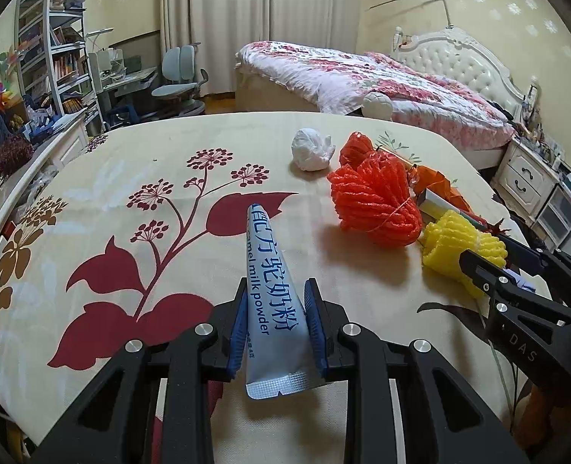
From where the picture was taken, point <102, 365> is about 9.8 cm away.
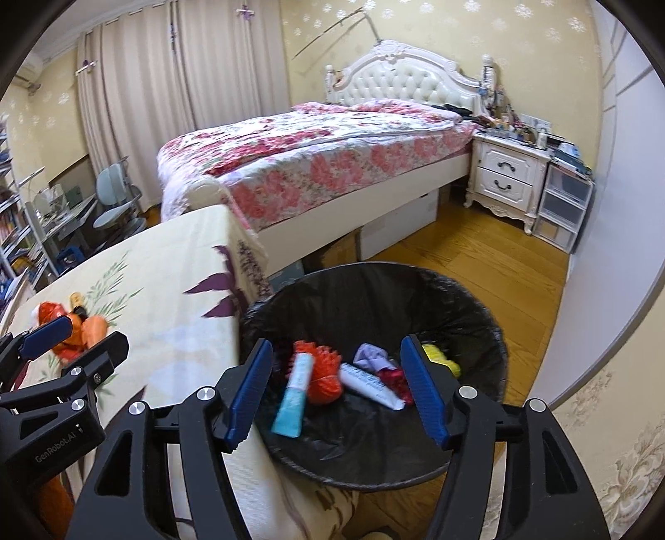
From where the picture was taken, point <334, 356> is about 29.7 cm away.
